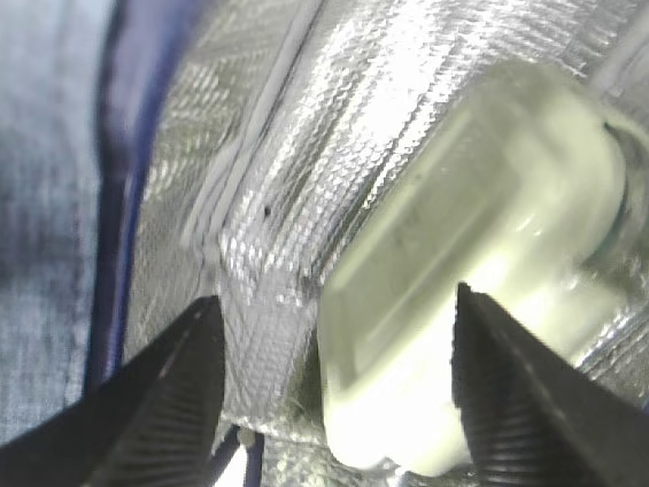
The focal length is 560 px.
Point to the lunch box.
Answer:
[478, 255]

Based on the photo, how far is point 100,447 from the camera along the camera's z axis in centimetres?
6.9

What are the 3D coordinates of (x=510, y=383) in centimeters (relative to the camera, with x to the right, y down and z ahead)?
(2.9, 2.2, 8.9)

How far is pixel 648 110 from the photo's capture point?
207mm

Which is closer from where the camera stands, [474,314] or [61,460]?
[61,460]

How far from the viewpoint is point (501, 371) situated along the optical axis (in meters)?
0.093

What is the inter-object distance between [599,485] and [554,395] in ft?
0.064

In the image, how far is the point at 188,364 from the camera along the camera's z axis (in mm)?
96

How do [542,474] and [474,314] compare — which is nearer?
[542,474]

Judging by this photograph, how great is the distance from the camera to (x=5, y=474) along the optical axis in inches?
2.51

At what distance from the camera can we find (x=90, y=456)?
0.222 feet

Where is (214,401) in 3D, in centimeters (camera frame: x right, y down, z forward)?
(-2.1, 3.1, 11.3)

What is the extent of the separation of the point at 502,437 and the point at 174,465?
0.052 metres

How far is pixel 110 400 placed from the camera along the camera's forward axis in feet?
0.266

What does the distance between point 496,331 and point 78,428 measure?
6.6cm

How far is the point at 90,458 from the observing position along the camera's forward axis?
67 mm
